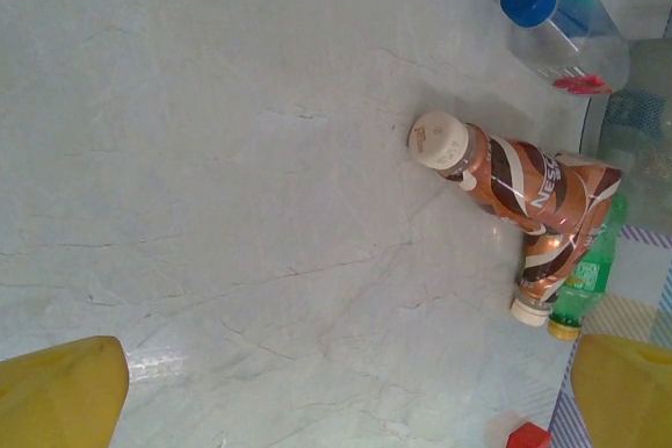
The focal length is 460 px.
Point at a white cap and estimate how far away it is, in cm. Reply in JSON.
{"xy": [438, 137], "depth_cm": 25.8}
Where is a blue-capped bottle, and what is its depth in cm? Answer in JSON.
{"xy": [566, 38], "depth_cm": 30.5}
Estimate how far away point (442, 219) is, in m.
0.325
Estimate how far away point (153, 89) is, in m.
0.165
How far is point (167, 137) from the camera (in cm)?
17.3
